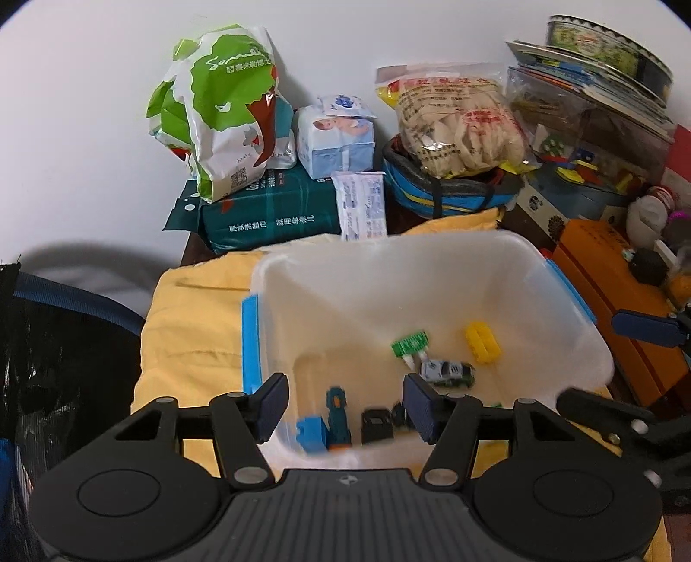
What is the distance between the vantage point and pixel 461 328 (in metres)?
0.378

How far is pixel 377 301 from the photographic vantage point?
0.326 metres

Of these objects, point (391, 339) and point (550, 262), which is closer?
point (550, 262)

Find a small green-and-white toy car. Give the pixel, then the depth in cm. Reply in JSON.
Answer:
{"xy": [447, 372], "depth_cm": 33.1}

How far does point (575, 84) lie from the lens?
296mm

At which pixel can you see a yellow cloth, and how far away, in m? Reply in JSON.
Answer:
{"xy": [190, 329], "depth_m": 0.376}

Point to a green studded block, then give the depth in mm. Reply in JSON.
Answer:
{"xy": [409, 345], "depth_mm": 354}

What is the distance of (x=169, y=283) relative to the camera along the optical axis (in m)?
0.428

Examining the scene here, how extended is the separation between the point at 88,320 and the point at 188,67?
539 millimetres

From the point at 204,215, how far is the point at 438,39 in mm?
548

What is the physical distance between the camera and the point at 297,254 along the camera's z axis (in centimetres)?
26.8

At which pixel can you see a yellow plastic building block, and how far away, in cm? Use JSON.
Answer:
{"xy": [483, 340], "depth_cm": 35.9}

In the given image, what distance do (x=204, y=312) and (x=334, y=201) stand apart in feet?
0.826

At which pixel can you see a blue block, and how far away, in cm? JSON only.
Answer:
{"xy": [312, 432], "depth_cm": 26.5}

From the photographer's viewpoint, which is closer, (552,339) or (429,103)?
(552,339)

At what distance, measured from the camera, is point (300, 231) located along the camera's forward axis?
499 mm

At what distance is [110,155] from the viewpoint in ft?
1.585

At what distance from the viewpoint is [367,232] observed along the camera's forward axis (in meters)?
0.475

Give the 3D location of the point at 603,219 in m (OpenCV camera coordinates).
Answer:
(0.509, -0.171, 0.463)

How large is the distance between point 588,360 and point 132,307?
1014 millimetres

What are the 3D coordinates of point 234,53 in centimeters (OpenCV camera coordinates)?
(-16.2, -37.3, 34.5)
